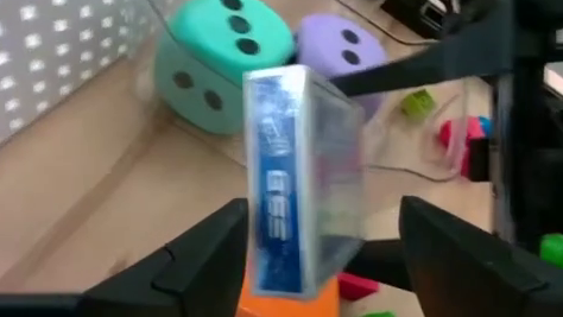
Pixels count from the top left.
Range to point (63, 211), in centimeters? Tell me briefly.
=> The distance between the lens and point (63, 211) is 24.4 cm.
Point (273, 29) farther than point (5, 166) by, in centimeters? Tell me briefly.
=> The range offset of point (273, 29) beyond point (5, 166) is 4.2 cm.
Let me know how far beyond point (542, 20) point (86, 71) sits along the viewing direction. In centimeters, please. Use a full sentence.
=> The distance from the camera to point (86, 71) minus the distance to point (542, 20) comes out to 15.2 cm.
